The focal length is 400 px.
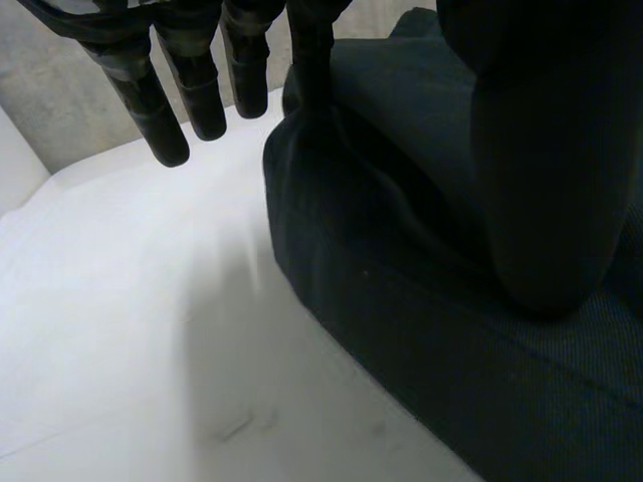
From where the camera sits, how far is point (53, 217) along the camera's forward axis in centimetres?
45.2

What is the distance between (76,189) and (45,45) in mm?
210

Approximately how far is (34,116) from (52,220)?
23.3cm

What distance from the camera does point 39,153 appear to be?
59.5cm

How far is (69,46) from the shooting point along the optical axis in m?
0.54

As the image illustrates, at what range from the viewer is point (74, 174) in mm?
565

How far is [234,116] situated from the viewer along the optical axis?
56.6 centimetres

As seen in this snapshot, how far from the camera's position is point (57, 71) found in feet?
1.81

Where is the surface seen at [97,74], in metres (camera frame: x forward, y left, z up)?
(0.565, 0.324, 0.245)

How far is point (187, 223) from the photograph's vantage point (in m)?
0.36

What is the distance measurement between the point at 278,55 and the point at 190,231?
1.271 ft

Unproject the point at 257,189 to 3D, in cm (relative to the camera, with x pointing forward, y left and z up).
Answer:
(38.1, 6.2, 5.3)

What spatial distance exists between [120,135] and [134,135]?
21 millimetres

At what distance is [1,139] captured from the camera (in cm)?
53.6

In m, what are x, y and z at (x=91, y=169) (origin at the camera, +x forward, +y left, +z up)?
(0.562, 0.331, 0.108)

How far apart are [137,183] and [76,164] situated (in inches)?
8.18

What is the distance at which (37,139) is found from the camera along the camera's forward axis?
58.5 cm

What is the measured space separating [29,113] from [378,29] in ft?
1.77
